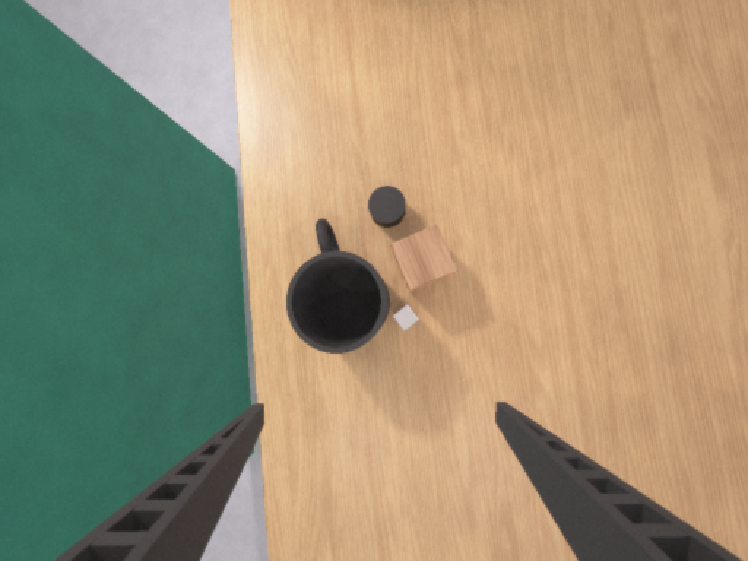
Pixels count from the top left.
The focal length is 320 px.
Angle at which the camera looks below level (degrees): 83°
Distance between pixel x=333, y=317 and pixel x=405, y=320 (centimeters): 7.8 cm
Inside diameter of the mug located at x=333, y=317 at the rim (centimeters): 7.5 cm
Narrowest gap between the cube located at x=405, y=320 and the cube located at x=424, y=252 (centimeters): 1.4 cm
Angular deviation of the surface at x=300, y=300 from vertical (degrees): 1°
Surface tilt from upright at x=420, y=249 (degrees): 90°
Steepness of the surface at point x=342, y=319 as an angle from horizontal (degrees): 0°
